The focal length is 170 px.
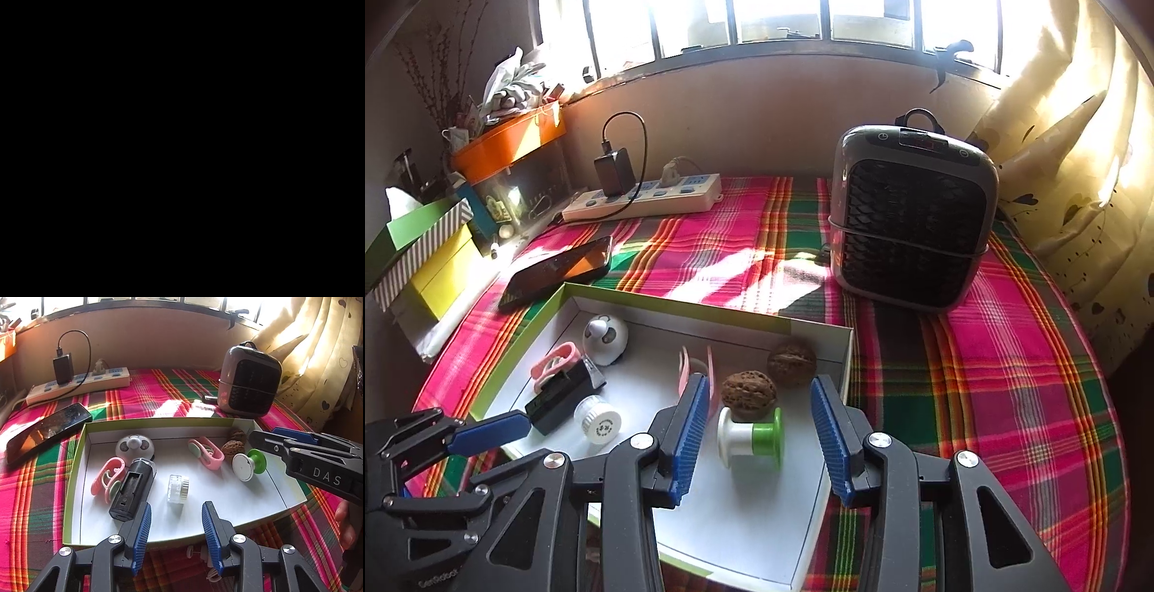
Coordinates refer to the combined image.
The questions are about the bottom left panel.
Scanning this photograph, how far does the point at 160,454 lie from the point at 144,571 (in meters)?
0.135

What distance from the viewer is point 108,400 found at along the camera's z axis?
0.297 meters

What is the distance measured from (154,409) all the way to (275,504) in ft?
0.764

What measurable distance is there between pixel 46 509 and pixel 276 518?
0.813ft

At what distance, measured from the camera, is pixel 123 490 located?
14.4 centimetres

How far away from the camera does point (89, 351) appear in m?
0.384

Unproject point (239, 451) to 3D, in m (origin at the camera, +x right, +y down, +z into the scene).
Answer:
(0.072, 0.008, 0.204)

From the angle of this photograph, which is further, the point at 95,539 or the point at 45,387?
the point at 45,387

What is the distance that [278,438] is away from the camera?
13.5 cm

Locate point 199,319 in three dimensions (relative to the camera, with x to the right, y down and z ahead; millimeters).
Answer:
(59, -383, 412)

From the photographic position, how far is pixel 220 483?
190 mm

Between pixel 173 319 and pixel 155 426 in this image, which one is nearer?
pixel 155 426

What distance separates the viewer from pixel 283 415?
1.252 feet

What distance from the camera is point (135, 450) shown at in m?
0.183

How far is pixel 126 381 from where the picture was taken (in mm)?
343

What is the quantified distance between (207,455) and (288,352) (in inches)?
19.67

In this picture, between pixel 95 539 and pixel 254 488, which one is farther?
pixel 254 488
